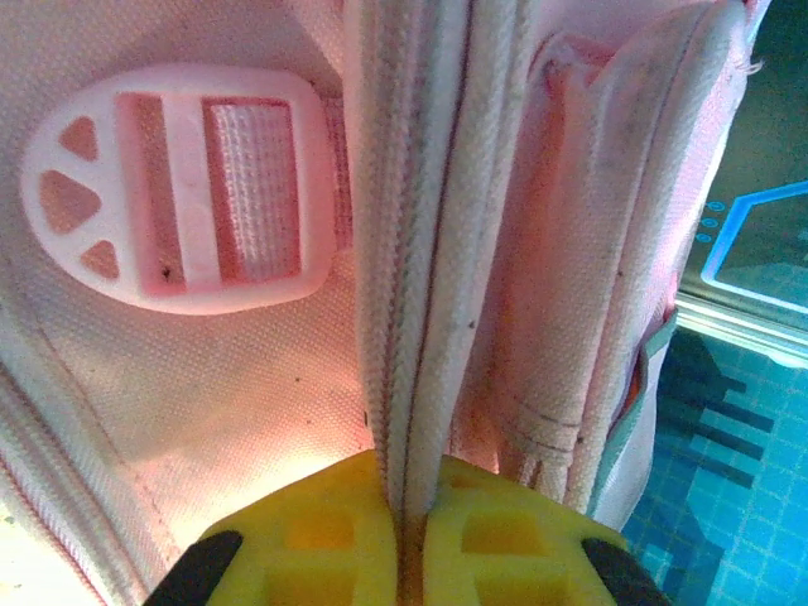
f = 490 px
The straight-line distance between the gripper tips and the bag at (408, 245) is 51 millimeters.
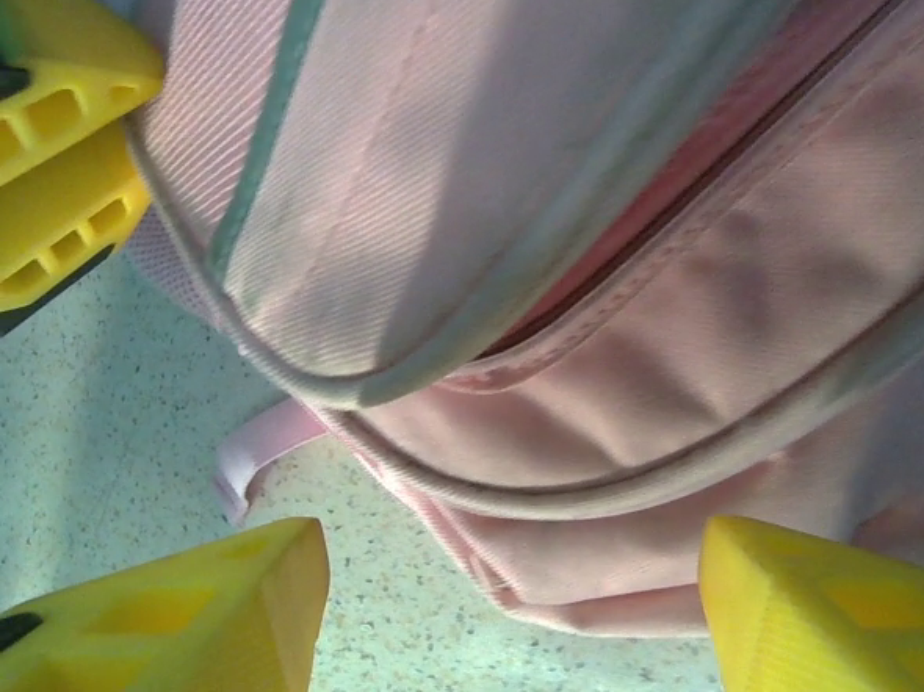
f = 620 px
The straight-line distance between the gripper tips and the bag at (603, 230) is 51 millimeters.
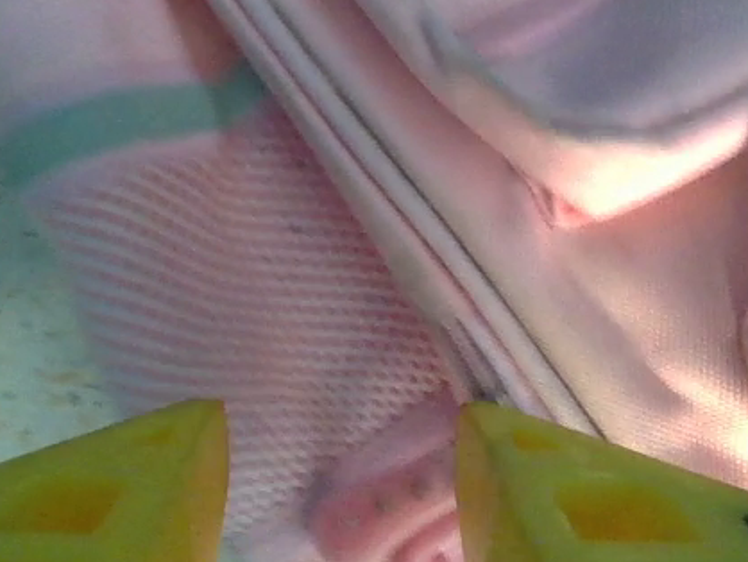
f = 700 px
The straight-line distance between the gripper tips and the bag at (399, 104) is 58 millimeters.
